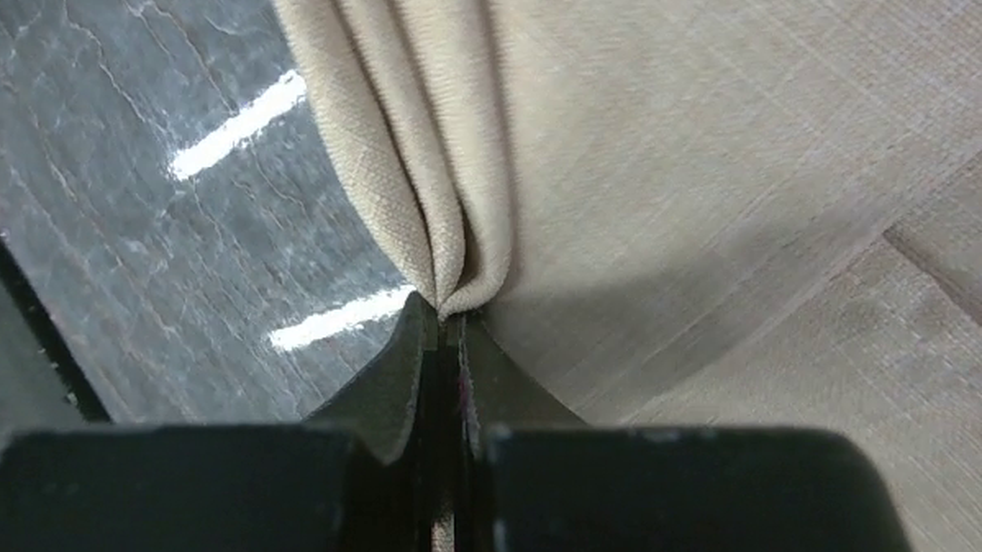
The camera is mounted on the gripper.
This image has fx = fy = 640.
> How far left or right of the fingertips is the cloth near column 638, row 76?
4 centimetres to the right
